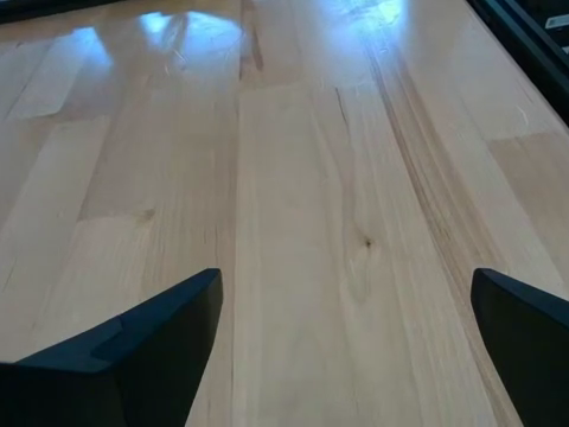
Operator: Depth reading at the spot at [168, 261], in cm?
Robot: 19.4
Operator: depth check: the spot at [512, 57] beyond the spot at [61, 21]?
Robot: no
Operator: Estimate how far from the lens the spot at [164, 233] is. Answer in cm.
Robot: 20.6
